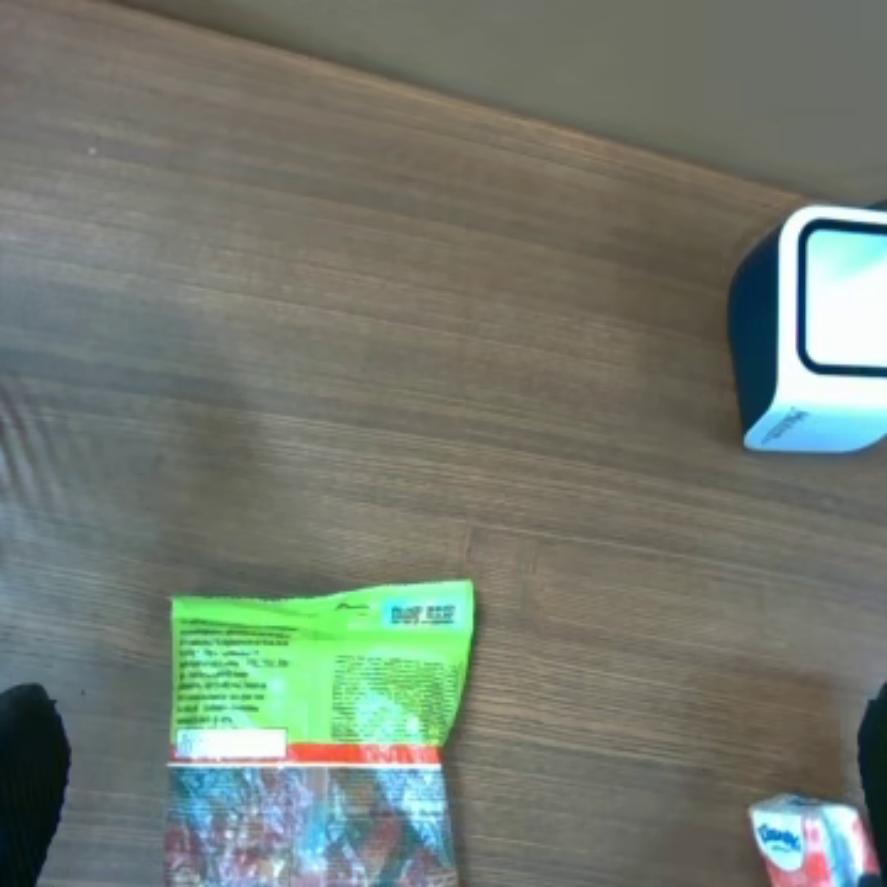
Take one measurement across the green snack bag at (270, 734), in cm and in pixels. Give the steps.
Actual size ≈ 12.1 cm
Edge pixels: (171, 734), (447, 734)
Apparent size = 447 - 171 = 276 px
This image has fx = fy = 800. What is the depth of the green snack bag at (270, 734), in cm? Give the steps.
Distance = focal length × actual size / apparent size = 800 × 12.1 / 276 = 35.1 cm
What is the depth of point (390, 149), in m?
0.502
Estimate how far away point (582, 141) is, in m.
0.531
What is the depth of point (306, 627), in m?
0.371
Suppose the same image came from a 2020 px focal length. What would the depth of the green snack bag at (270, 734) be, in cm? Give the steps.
Distance = focal length × actual size / apparent size = 2020 × 12.1 / 276 = 88.6 cm
